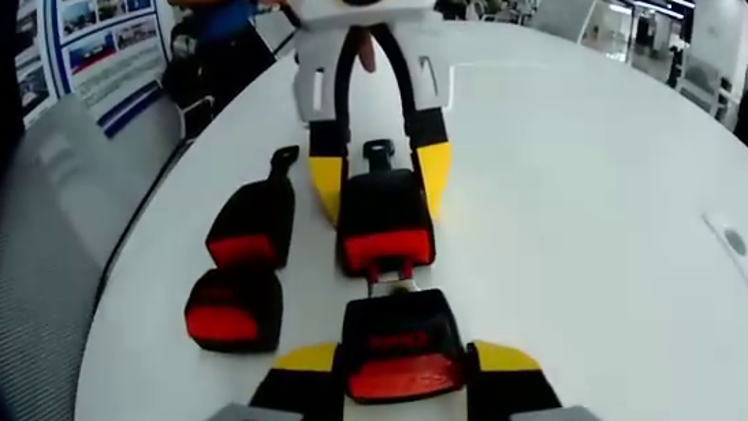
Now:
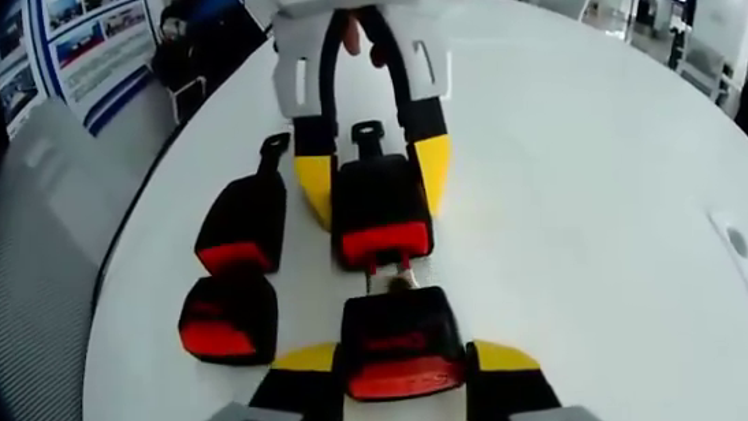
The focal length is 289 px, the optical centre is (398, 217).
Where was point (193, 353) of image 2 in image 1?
[197, 339]
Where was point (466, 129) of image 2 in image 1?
[469, 143]
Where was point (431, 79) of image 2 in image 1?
[434, 92]
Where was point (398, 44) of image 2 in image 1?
[405, 59]
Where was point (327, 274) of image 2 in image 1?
[333, 271]
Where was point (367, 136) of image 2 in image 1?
[377, 153]
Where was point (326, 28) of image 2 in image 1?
[341, 42]
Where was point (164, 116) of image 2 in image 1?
[172, 131]
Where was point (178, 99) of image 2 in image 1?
[186, 116]
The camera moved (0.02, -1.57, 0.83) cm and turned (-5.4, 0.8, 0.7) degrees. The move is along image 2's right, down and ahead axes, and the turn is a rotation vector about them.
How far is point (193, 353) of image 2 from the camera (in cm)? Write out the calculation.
Same point in image 1: (197, 339)
Lens distortion: too large to triangulate
Estimated depth ≈ 10.7 cm
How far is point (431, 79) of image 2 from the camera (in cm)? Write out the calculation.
Same point in image 1: (434, 92)
Lens distortion: too large to triangulate
Estimated depth ≈ 14.7 cm
